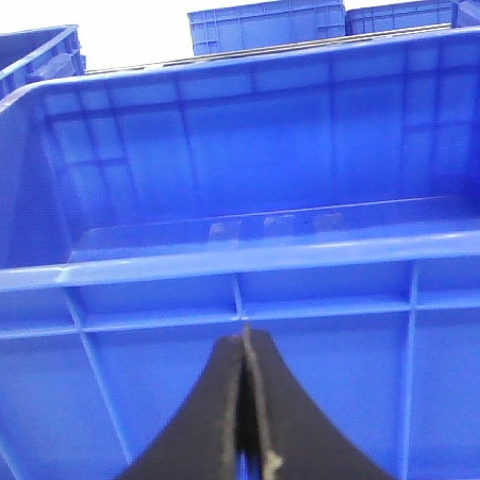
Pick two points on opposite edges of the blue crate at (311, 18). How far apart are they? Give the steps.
True span ≈ 38.1 cm
Edge pixels: (192, 34), (344, 13)
Apparent span = √((344 − 192)² + (34 − 13)²) = 153 px
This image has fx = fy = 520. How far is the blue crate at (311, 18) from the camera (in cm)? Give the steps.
Distance from the camera = focal length × true span / apparent span = 520 × 38.1 / 153 = 129.5 cm
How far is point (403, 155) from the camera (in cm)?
49.0
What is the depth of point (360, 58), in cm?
44.7
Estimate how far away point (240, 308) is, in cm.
20.5
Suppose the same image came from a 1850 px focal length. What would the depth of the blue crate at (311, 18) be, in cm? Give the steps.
Distance from the camera = focal length × true span / apparent span = 1850 × 38.1 / 153 = 460.7 cm
